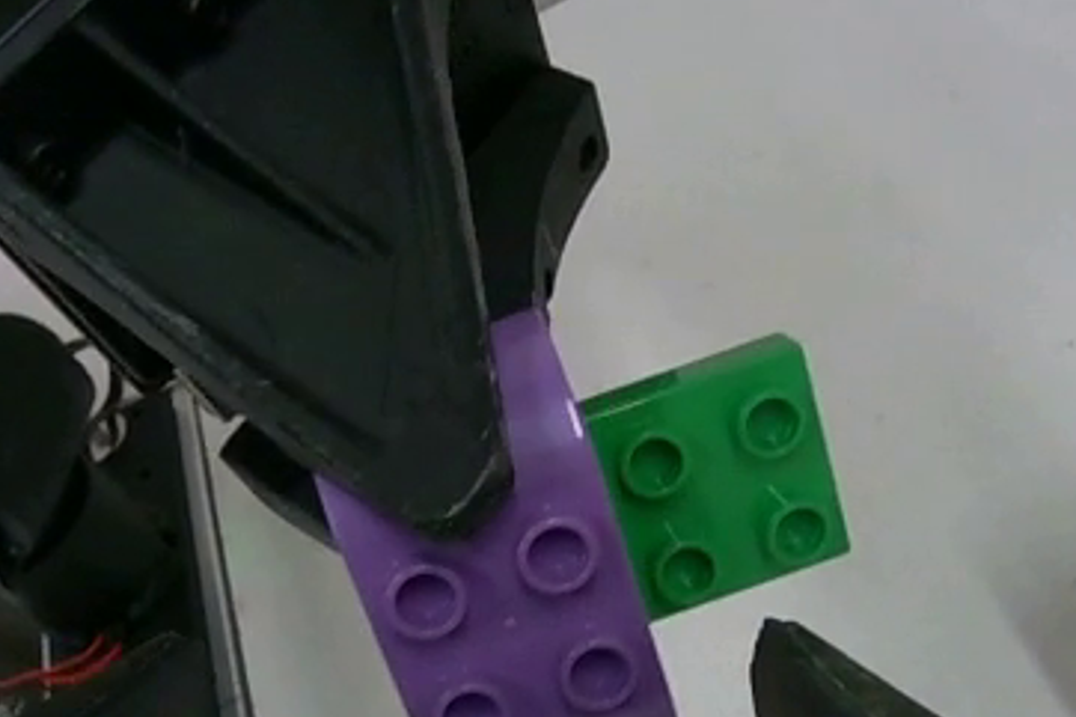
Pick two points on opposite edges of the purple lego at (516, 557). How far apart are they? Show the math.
True span: about 3.1 cm
Edges: (369, 612), (614, 521)
Apparent span = sqrt((614 - 369)^2 + (612 - 521)^2) = 261 px
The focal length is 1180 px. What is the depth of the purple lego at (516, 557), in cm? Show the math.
Depth = focal length * true span / apparent span = 1180 * 3.1 / 261 = 14.0 cm
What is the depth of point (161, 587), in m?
0.483
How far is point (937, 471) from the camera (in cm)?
39.6
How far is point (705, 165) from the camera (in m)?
0.516
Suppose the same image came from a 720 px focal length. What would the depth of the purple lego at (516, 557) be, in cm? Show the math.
Depth = focal length * true span / apparent span = 720 * 3.1 / 261 = 8.6 cm
